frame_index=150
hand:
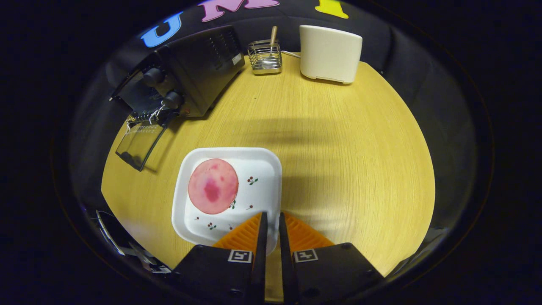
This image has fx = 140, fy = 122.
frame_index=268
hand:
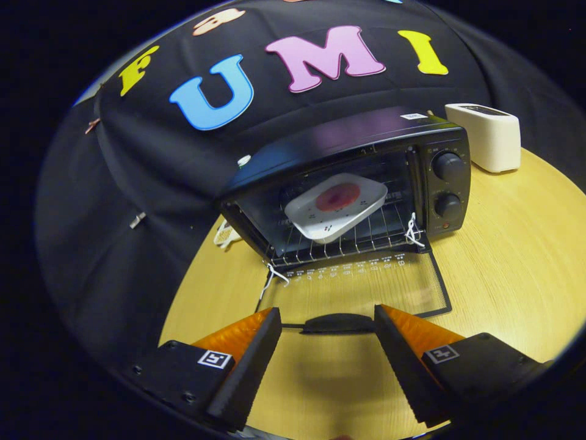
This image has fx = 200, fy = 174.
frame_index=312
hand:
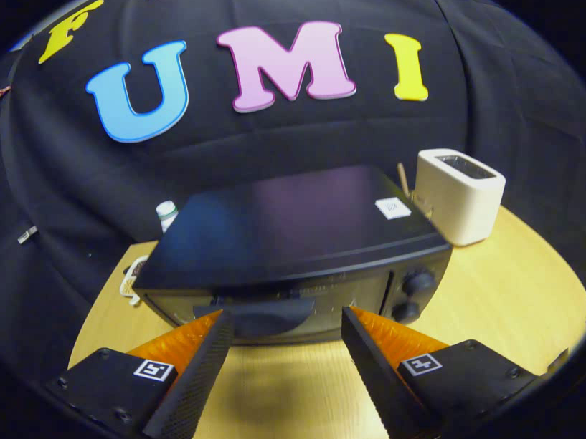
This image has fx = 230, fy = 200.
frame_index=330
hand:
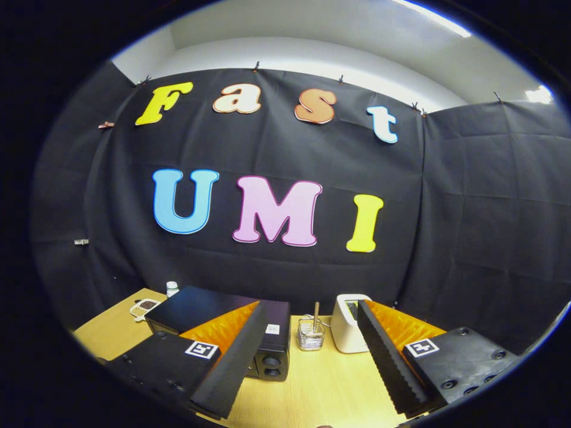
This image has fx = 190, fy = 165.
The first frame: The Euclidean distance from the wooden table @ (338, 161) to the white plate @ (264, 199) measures 12 cm.
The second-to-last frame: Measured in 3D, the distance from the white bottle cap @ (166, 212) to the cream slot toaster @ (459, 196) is 55 cm.
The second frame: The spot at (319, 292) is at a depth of 29 cm.
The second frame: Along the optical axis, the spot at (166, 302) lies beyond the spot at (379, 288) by 47 cm.
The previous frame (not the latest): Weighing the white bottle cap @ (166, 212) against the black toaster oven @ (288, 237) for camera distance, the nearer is the black toaster oven.
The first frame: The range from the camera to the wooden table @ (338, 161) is 18 cm.
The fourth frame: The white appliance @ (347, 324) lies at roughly 43 cm from the camera.
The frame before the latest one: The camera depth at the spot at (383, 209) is 25 cm.
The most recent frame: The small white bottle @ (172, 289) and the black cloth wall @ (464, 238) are 122 cm apart.
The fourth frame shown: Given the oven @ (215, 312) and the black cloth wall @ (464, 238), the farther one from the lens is the black cloth wall.
